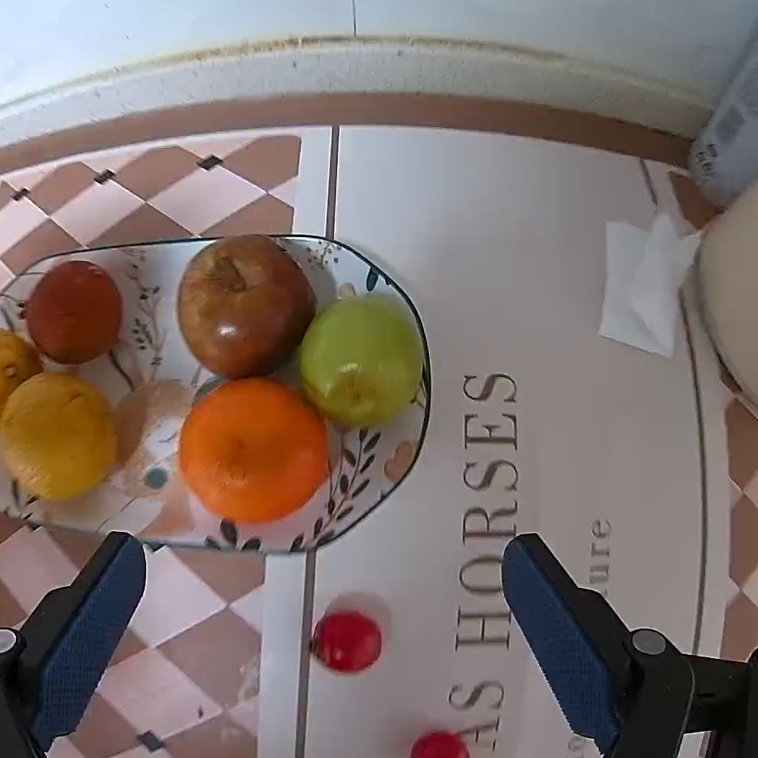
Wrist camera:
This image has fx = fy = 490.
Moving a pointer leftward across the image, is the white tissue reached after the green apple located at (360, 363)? no
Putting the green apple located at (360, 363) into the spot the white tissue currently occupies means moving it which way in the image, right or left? right
